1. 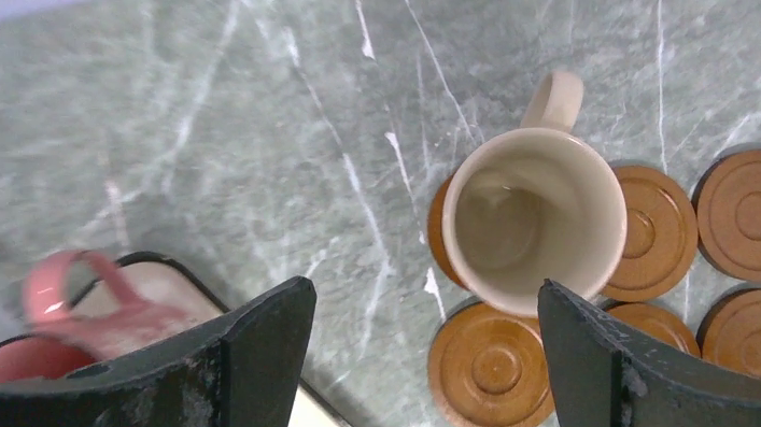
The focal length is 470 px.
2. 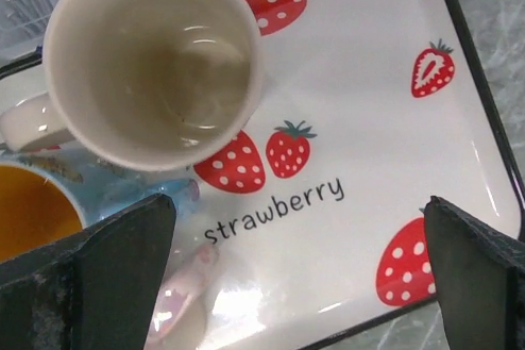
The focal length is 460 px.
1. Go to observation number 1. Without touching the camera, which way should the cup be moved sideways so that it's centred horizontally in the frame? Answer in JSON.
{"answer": "left"}
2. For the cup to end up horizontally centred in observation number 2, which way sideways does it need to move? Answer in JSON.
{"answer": "right"}
